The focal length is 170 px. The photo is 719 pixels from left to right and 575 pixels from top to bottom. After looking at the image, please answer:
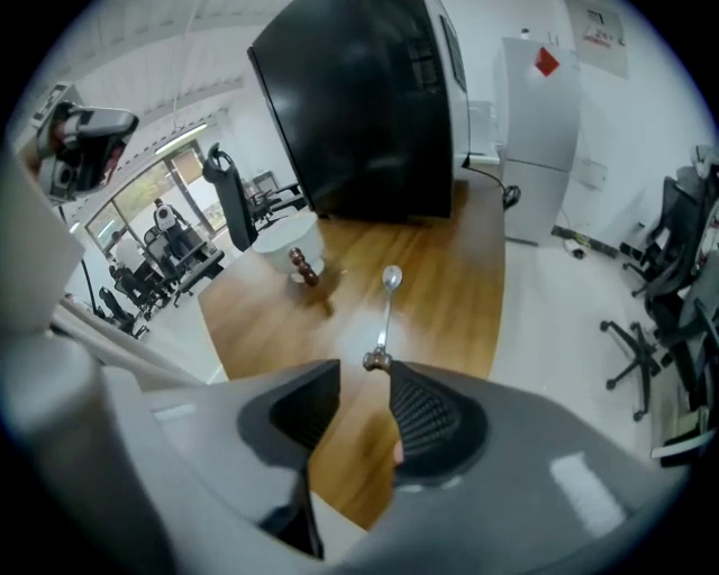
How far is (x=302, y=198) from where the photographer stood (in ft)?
2.600

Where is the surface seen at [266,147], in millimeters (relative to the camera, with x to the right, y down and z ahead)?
(-1875, -2665, 2560)

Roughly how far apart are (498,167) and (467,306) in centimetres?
74.6

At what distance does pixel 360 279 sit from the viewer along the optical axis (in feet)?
0.803

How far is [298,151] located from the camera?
1.030 ft

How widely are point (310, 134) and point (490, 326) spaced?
17.02 inches

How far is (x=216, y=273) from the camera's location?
61.1 cm

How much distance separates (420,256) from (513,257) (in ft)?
4.397

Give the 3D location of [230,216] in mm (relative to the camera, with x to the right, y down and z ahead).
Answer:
(-767, -386, 810)

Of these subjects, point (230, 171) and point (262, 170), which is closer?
point (230, 171)

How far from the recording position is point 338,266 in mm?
278

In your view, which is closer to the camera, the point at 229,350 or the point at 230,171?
the point at 229,350

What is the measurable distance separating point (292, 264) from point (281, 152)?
355.4cm

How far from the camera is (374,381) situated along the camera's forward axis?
0.477ft

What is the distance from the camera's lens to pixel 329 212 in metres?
0.419

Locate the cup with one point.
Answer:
(279,244)

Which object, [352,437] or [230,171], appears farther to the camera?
[230,171]

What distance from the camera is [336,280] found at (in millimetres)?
257
